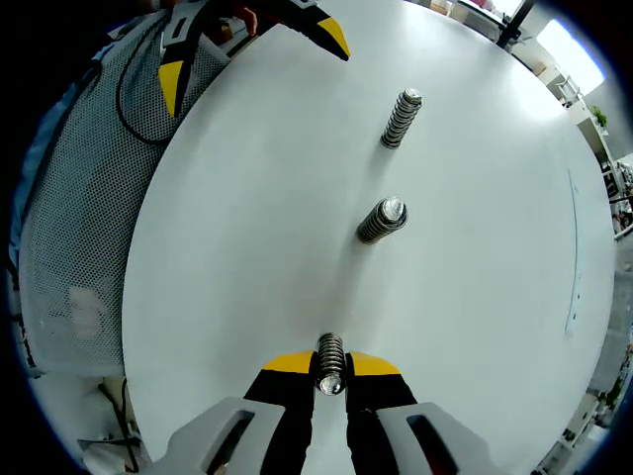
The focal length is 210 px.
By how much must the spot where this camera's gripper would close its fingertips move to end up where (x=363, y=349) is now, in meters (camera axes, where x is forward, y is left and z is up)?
(0.013, -0.024, -0.009)

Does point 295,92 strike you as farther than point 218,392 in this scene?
Yes

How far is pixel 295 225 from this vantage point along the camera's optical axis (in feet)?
0.479

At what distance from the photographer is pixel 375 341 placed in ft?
0.456

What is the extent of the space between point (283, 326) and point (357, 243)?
78 mm

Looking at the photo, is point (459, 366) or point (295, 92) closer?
point (459, 366)

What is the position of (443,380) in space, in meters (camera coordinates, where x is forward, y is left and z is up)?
(0.135, -0.103, -0.111)

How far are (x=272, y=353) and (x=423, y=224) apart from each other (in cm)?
14.9

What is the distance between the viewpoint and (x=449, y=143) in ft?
0.502

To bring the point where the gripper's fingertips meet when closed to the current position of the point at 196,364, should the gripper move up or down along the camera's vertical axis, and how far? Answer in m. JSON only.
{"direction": "down", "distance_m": 0.035}

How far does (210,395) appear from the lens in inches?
5.27

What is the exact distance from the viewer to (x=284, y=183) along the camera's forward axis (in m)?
0.149

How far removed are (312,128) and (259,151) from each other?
0.048 m

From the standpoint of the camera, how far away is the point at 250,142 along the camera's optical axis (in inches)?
5.98

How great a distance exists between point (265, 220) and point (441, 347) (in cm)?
17.0

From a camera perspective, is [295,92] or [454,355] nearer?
[454,355]

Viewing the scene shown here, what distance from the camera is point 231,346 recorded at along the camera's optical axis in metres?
0.138

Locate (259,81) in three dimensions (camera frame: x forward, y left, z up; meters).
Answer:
(0.159, 0.068, 0.179)

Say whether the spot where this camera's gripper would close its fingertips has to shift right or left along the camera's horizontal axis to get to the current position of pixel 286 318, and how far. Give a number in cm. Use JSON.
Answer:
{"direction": "left", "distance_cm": 3.1}

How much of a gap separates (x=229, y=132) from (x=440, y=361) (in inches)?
10.58

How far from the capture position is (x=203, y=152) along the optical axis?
152 mm

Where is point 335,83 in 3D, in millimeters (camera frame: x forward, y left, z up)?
(159, -11, 166)

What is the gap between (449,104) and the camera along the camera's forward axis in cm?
15.8

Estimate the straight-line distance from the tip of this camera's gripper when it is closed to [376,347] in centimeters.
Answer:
3.7
